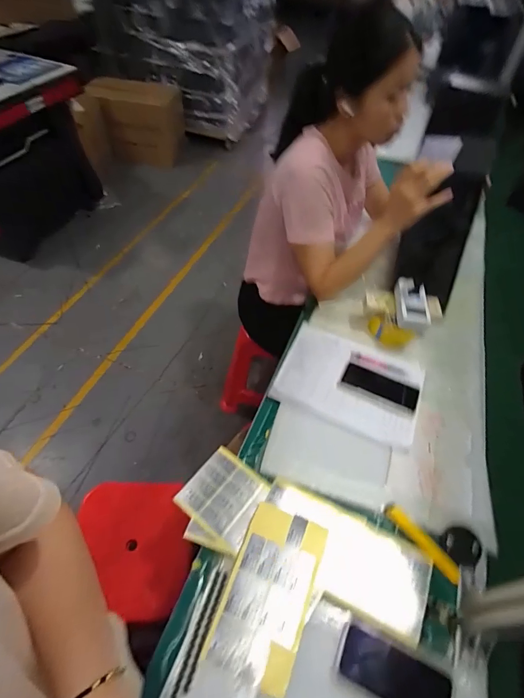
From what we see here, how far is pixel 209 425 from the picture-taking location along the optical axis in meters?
1.55

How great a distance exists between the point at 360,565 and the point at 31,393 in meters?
1.41

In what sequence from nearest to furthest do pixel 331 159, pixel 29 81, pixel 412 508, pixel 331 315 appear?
pixel 412 508 < pixel 331 159 < pixel 331 315 < pixel 29 81

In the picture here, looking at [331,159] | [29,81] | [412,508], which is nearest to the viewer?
[412,508]

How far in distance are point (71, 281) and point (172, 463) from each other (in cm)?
117.7

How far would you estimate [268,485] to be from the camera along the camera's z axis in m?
0.68

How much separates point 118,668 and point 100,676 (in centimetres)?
1.9

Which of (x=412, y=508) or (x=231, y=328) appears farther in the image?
(x=231, y=328)

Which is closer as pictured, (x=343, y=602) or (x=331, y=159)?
(x=343, y=602)

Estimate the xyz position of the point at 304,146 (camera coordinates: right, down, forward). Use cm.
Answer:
(10.1, -46.1, 83.5)

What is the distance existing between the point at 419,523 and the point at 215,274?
5.382ft

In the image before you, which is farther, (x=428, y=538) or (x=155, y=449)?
(x=155, y=449)

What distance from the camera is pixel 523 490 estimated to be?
33.55 inches

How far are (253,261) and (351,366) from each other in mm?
470

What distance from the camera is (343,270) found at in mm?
840

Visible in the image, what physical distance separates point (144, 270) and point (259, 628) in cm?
217.8

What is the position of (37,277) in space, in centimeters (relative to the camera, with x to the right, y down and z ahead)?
(-116.7, -38.7, 202.6)

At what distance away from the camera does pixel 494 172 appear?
126.0cm

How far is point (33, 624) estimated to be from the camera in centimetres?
33.0

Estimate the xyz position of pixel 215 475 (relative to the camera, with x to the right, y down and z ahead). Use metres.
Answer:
(-0.078, 0.220, 0.690)

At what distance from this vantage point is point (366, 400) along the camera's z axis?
783 millimetres

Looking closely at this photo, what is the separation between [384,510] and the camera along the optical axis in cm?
65.3

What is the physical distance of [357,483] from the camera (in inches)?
26.94
